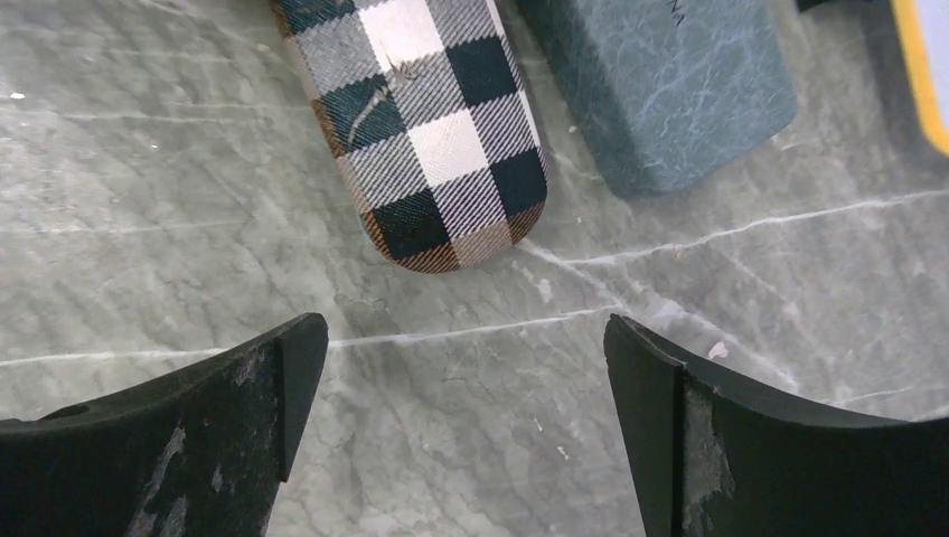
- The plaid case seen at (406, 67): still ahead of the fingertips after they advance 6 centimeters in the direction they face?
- no
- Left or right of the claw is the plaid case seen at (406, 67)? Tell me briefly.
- For alignment with the plaid case seen at (406, 67), the direction of travel is left.
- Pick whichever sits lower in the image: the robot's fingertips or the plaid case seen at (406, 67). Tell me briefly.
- The robot's fingertips are lower in the image.
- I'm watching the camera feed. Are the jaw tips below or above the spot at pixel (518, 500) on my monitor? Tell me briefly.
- The jaw tips appear above the spot at pixel (518, 500) in the picture.
